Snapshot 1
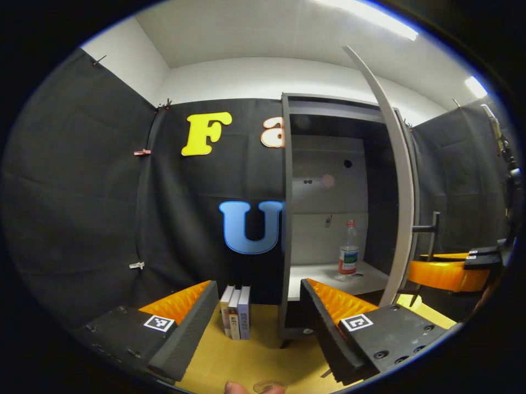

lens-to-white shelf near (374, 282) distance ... 43 cm
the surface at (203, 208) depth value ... 87 cm
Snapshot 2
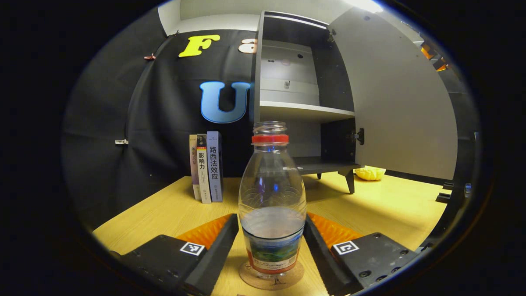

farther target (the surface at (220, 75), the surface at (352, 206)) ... The surface at (220, 75)
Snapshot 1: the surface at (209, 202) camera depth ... 87 cm
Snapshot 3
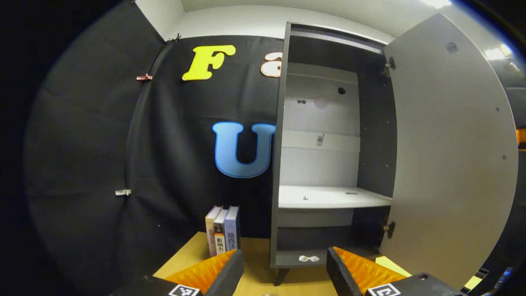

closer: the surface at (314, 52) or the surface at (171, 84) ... The surface at (314, 52)
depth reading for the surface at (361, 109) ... 70 cm
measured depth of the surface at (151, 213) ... 80 cm
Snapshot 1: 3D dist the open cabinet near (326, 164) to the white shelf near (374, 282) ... 56 cm
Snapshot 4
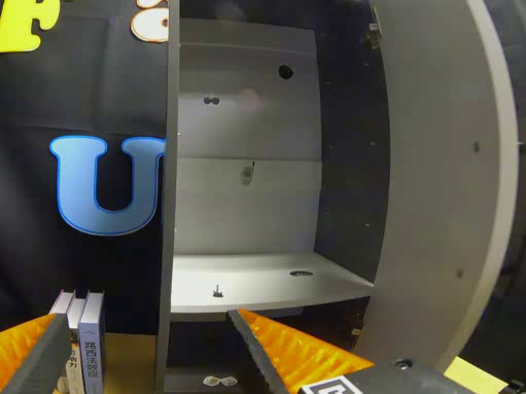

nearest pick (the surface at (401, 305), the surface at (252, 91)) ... The surface at (401, 305)
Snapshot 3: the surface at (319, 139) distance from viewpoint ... 71 cm
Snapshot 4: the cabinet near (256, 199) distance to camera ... 77 cm
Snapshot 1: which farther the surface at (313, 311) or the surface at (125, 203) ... The surface at (125, 203)
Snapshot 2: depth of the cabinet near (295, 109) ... 40 cm
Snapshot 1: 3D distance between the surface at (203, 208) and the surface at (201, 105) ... 75 cm
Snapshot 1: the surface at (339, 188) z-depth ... 69 cm
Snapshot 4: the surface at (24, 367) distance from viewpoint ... 8 cm
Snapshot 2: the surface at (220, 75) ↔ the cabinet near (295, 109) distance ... 65 cm
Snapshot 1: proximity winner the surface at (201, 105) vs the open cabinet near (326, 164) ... The open cabinet near (326, 164)
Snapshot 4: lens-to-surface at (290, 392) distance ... 9 cm
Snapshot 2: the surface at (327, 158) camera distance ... 57 cm
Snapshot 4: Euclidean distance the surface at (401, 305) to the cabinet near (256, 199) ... 43 cm
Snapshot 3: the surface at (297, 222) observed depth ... 68 cm
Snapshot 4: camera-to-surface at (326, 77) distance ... 75 cm
